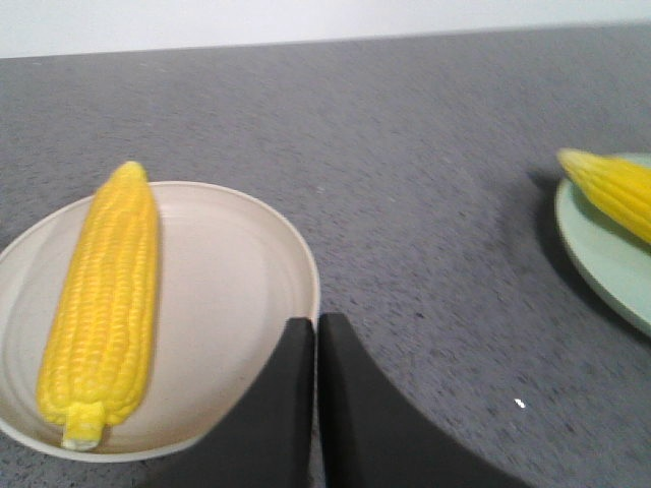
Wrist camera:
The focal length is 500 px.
Q: Which half of the photo would you search to find the corn near x=98, y=350, right or left?
[A] left
[B] right
A: [A] left
Q: With pixel x increasing to the right, is the green plate near x=611, y=258's x-coordinate minus the image centre's x positive or negative?
[A] negative
[B] positive
A: [B] positive
